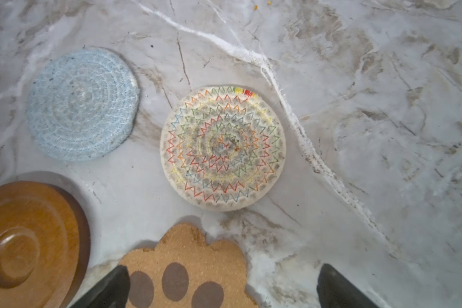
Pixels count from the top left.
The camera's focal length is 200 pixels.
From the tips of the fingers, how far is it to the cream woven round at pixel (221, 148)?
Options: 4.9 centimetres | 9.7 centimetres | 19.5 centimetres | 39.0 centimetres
9.7 centimetres
